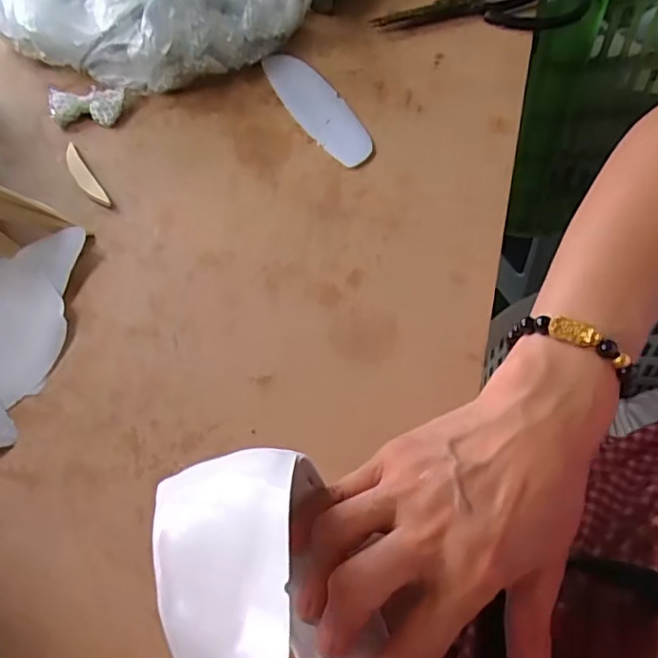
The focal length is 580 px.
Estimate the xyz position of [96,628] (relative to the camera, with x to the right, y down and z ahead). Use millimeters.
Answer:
(-102, 131, 253)

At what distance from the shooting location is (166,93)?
46.1 centimetres

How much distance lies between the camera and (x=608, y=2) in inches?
20.75

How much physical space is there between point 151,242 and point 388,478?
0.748ft

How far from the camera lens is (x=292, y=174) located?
1.317 ft

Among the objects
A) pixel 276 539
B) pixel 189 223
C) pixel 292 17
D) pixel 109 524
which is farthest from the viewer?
pixel 292 17

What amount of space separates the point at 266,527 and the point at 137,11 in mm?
423

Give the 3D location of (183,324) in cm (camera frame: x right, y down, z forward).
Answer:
(-8.5, -0.3, 33.8)

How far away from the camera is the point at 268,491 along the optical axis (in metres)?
0.208

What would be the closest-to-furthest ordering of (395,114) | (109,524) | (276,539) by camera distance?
(276,539)
(109,524)
(395,114)

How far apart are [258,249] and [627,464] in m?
0.299

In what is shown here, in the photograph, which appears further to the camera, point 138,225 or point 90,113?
point 90,113

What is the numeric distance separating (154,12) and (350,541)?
1.320ft

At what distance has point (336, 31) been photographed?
49.4 cm

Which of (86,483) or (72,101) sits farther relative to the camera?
(72,101)

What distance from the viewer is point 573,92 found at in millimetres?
600

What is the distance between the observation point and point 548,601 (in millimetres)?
251

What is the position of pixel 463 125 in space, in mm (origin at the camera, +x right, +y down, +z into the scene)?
(99, -149, 424)

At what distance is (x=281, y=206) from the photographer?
0.388m

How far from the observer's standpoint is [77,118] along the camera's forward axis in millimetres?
450

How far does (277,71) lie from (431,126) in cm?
13.9

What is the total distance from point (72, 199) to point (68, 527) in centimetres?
23.0
